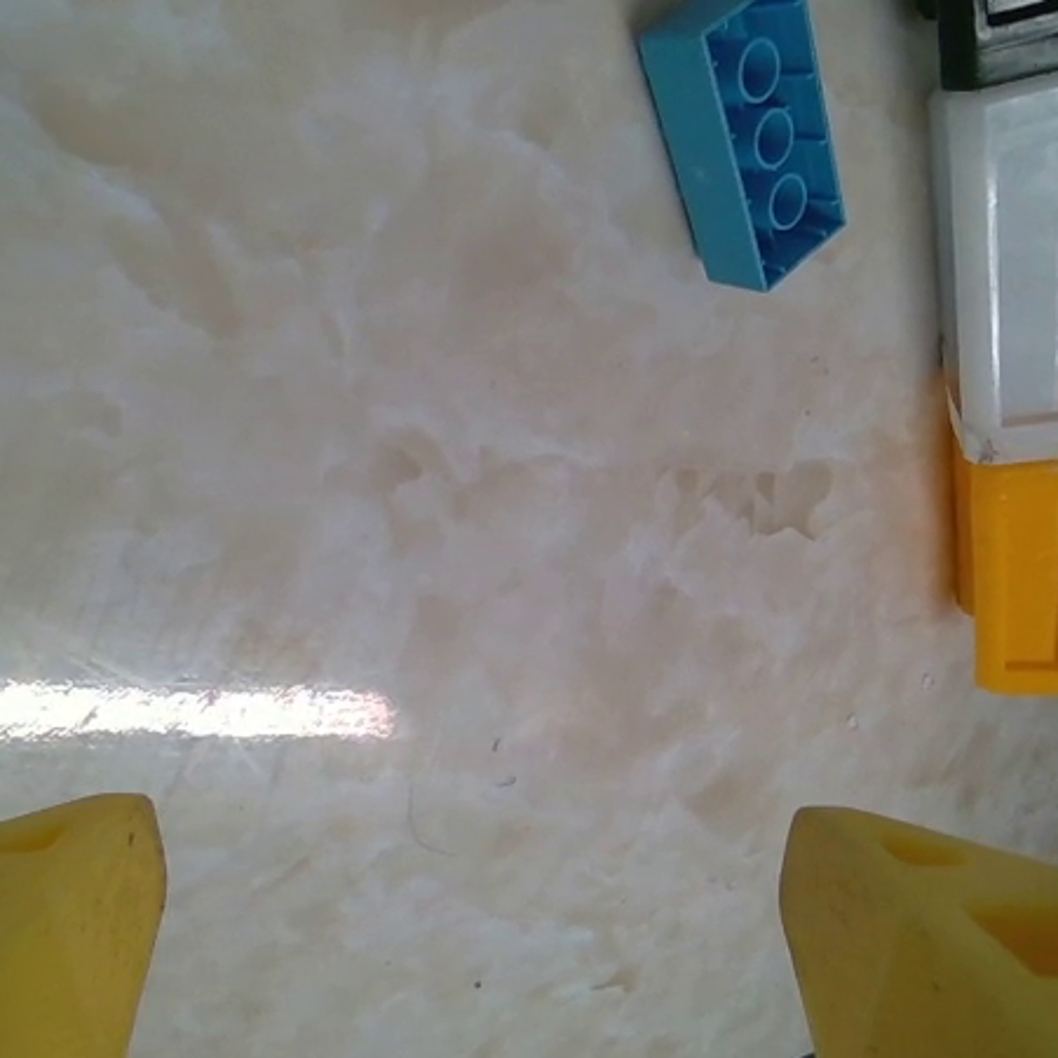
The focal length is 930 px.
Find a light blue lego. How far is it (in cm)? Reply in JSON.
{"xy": [730, 62], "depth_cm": 19.7}
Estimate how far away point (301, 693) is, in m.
0.22
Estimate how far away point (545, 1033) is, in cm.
33.0
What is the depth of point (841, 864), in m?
0.08
